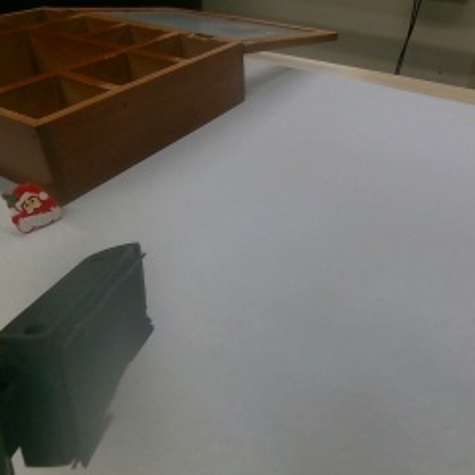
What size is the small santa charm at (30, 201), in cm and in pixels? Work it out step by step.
Actual span ≈ 2.4 cm
Opposite edges: (24, 184), (41, 227)
Span in pixels = √((41 - 24)² + (227 - 184)²) = 46 px
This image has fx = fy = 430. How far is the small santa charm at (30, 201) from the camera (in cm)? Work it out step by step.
Depth = focal length × actual span / span in pixels = 430 × 2.4 / 46 = 22.4 cm
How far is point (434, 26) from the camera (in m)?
1.35
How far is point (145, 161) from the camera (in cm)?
30.0
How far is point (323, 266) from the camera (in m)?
0.22
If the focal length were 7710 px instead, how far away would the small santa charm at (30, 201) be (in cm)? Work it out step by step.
Depth = focal length × actual span / span in pixels = 7710 × 2.4 / 46 = 402.3 cm
